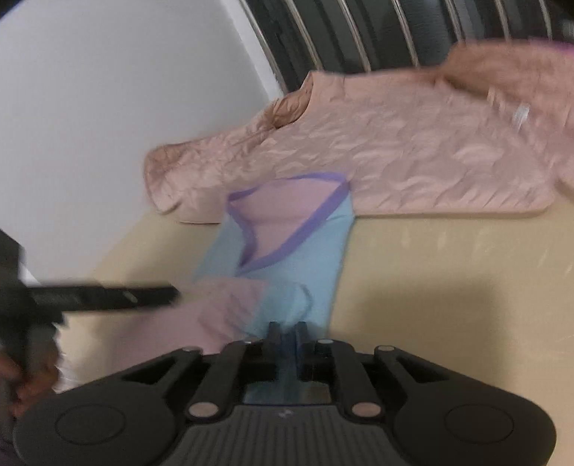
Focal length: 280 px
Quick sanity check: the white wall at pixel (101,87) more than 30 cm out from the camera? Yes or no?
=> yes
